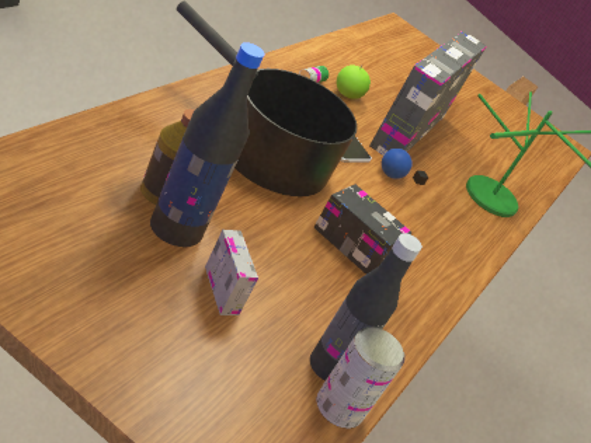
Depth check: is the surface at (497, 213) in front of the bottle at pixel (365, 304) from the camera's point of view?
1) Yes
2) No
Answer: 2
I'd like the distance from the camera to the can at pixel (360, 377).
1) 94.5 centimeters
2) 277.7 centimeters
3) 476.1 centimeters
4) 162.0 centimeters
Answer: 1
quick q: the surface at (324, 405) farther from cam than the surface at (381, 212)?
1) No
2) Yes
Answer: 1
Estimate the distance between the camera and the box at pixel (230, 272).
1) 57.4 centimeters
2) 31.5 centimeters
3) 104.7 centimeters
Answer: 3
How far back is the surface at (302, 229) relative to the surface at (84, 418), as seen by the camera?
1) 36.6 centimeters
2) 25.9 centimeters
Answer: 1
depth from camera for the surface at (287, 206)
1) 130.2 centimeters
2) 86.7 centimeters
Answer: 1
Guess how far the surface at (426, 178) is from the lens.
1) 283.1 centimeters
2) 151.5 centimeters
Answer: 2
